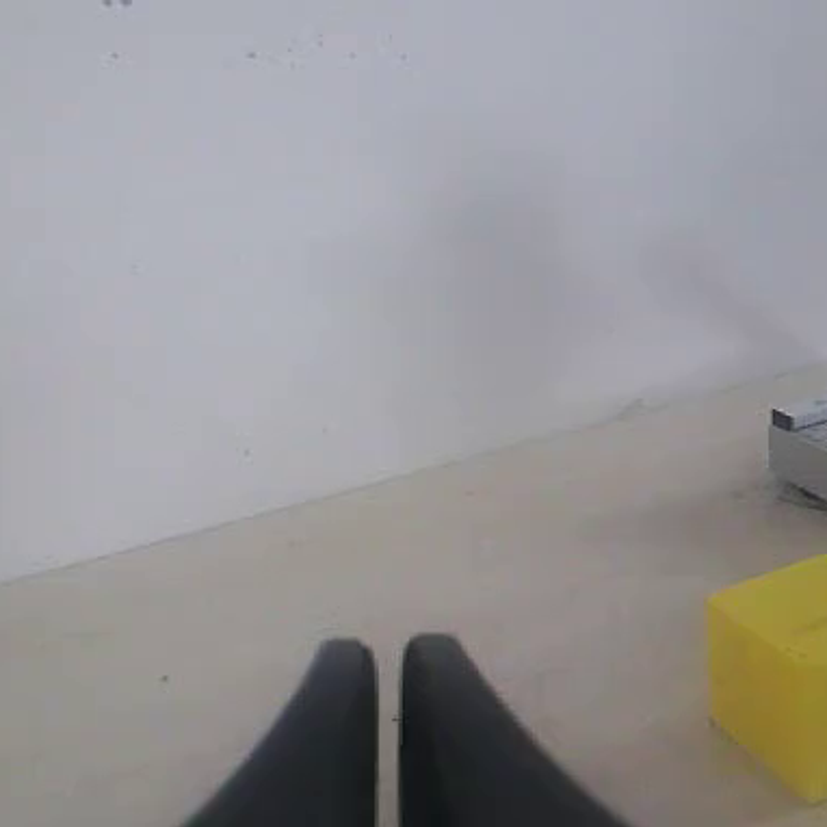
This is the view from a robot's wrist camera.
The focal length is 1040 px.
The cube at x=825, y=676 appears at a camera distance of 37cm.
Relative to the end effector, the cube at x=825, y=676 falls on the right.
